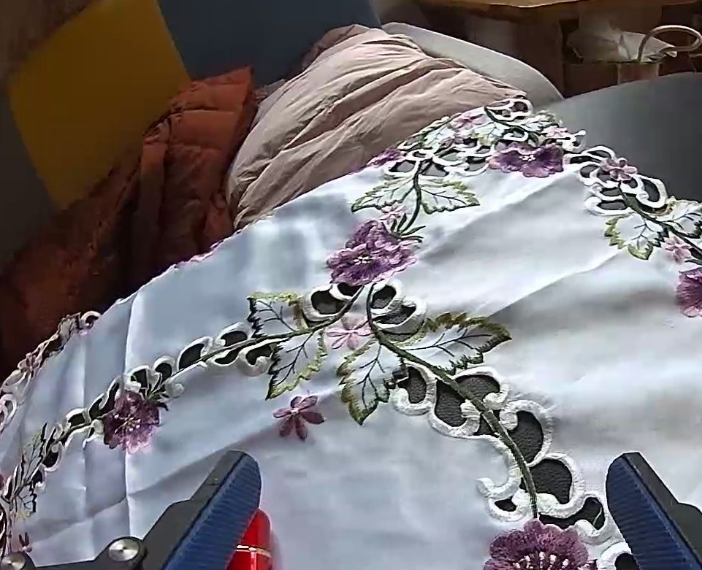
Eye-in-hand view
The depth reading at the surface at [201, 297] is 35 cm.
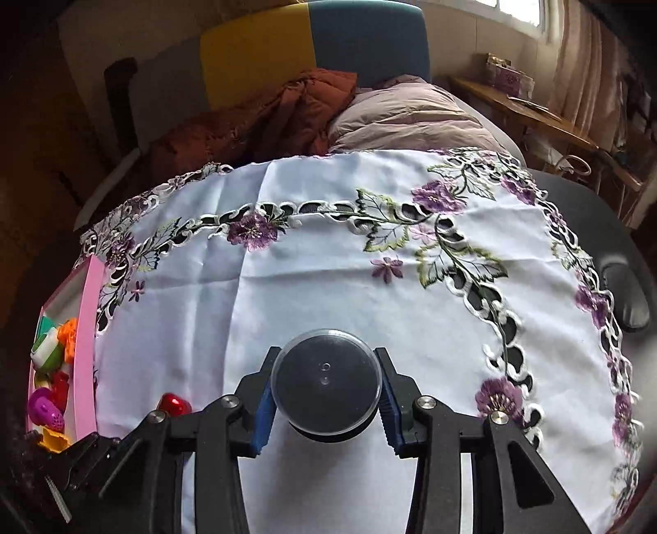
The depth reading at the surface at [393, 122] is 40 cm.
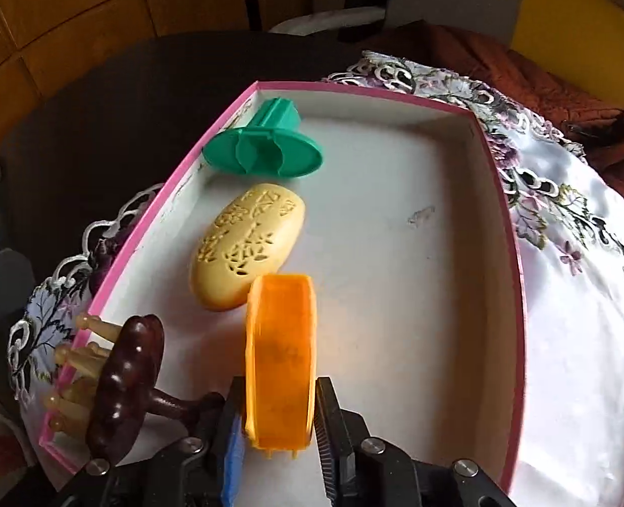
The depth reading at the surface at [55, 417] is 7 cm.
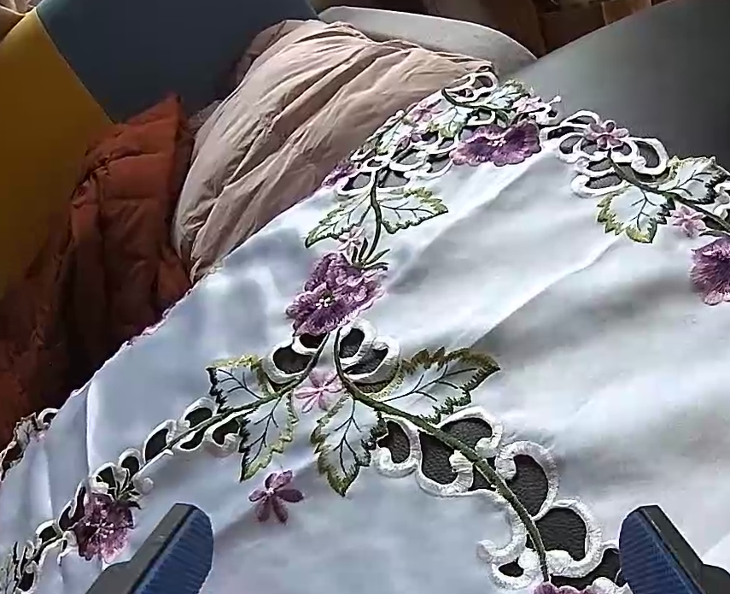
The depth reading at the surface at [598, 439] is 18 cm.
